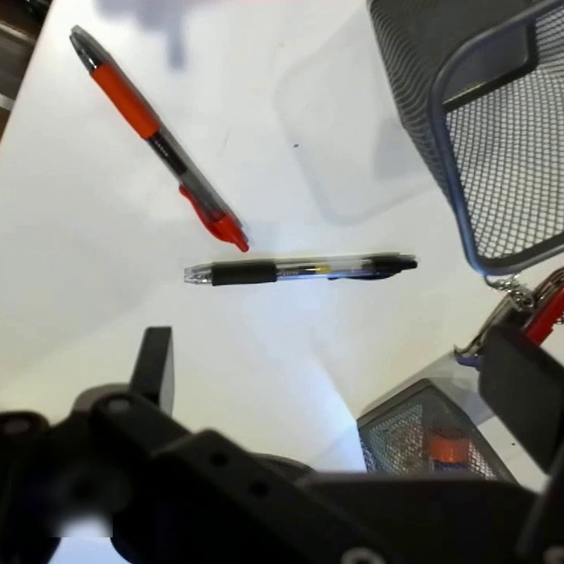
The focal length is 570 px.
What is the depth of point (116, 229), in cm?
32.0
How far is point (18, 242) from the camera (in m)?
0.32
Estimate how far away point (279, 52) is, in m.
0.27
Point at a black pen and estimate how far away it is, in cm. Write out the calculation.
Pixel: (302, 269)
Edges: (184, 275), (418, 264)
Apparent span = √((418 - 184)² + (275 - 264)²) = 234 px
Real span ≈ 14.4 cm
Distance from the camera = focal length · real span / apparent span = 570 · 14.4 / 234 = 35.1 cm
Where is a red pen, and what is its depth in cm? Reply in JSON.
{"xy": [161, 145], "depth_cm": 28.3}
